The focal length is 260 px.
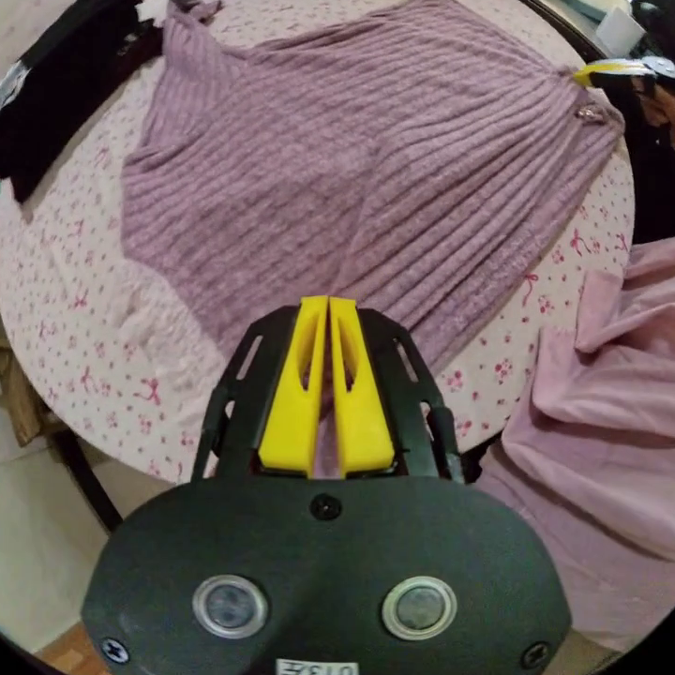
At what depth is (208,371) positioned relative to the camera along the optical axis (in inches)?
8.40

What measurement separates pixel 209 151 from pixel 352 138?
14.5 cm

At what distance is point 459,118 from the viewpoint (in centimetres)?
19.1

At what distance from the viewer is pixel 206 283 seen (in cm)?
19.9

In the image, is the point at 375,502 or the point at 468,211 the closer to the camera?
the point at 375,502

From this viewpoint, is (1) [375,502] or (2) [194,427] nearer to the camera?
(1) [375,502]

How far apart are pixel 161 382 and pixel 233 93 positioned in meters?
0.324

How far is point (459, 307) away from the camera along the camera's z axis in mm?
191

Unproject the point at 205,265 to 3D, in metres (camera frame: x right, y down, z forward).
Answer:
(-0.112, -0.059, 0.200)

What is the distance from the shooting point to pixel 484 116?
0.620 ft

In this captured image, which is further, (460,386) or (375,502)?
(460,386)

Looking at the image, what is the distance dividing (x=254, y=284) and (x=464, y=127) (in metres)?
0.254

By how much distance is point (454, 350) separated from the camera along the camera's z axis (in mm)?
200

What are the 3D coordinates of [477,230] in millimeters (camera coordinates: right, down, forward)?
(116, -85, 187)

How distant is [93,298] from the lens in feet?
0.713

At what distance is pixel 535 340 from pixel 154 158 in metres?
0.431

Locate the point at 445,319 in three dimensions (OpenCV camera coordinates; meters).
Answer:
(0.082, -0.013, 0.191)

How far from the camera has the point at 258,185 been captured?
0.659ft

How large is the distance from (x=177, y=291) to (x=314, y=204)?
5.38 inches

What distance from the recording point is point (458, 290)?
19.0 cm

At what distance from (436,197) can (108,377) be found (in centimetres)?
36.2
